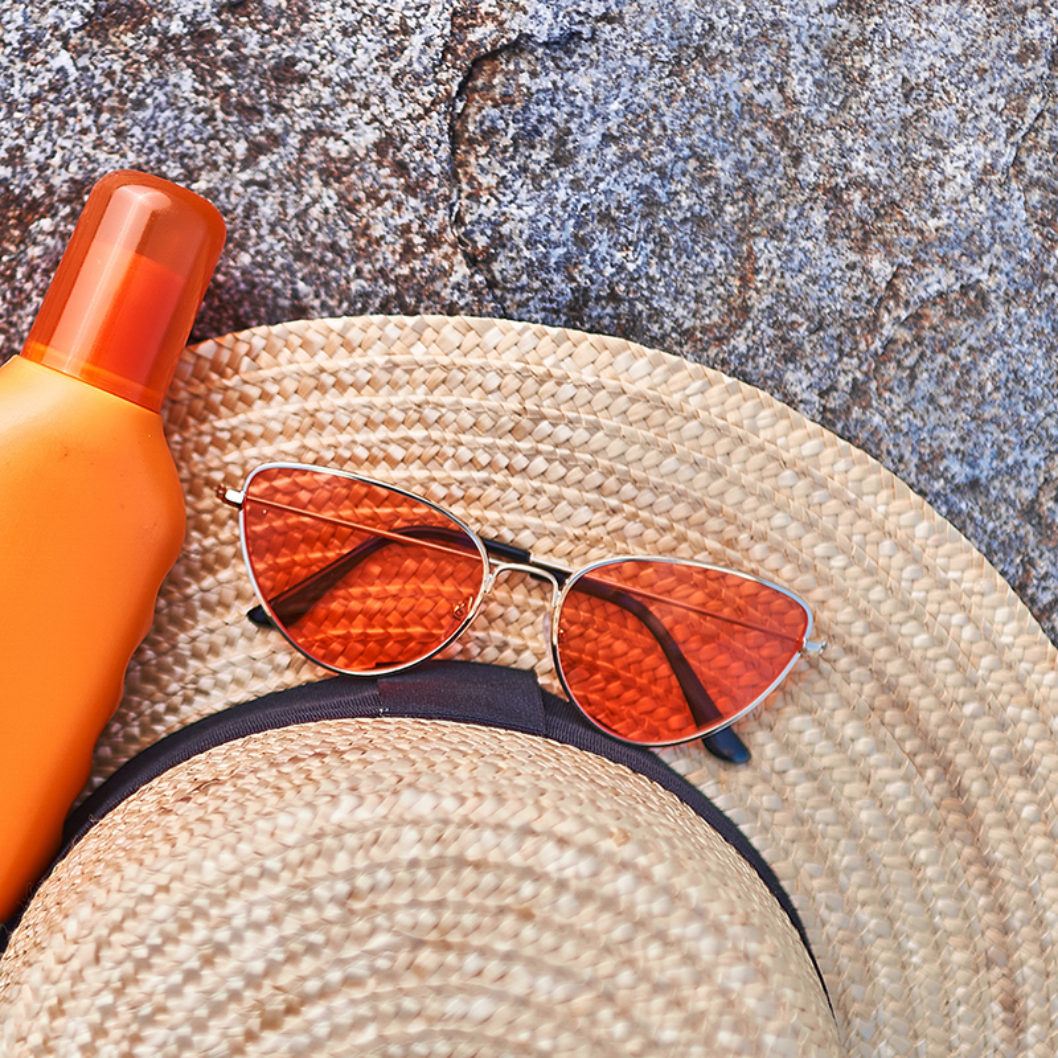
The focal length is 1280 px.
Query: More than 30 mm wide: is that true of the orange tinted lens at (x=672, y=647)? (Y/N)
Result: Y
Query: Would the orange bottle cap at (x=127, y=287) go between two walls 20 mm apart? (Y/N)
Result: N
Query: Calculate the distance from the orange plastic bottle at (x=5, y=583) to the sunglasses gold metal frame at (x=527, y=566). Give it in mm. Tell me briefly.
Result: Roughly 118 mm in a straight line.
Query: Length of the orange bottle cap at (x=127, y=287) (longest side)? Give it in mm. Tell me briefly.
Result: That's around 48 mm.
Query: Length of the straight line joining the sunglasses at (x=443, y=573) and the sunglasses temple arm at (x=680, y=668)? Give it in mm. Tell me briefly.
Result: Around 61 mm.
